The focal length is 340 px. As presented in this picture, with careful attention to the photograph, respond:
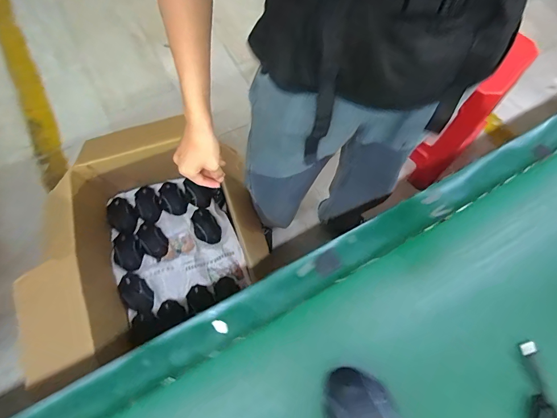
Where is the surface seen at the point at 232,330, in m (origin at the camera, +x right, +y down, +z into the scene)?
(-0.056, 0.148, 0.423)

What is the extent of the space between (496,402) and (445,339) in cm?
10.4

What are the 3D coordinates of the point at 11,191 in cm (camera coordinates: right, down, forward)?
(-95.9, -6.5, 120.3)

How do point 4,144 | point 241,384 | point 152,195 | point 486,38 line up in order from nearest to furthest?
point 486,38 → point 241,384 → point 152,195 → point 4,144

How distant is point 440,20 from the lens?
33.0 centimetres

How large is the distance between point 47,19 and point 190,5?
1.505 metres

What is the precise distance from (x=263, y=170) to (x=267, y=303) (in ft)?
0.928

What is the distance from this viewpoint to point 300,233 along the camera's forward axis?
1.195 meters

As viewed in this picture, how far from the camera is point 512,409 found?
1.390 feet

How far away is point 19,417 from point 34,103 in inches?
52.02

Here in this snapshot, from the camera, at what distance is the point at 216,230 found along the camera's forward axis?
1053 mm

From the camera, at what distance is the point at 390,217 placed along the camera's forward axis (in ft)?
1.592

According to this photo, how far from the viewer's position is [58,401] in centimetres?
38.4

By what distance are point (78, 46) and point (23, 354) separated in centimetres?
130.0

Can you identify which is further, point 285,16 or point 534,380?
point 534,380

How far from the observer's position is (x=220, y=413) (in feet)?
1.779

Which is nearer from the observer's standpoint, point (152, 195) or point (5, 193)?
point (152, 195)

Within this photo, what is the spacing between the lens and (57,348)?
71.7 centimetres

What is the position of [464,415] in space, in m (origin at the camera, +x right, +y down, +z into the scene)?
(0.240, 0.264, 0.451)

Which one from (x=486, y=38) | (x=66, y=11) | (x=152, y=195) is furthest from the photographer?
(x=66, y=11)

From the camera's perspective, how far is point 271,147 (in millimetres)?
583

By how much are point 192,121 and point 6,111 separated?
1386 mm

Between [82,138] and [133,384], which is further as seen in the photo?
[82,138]
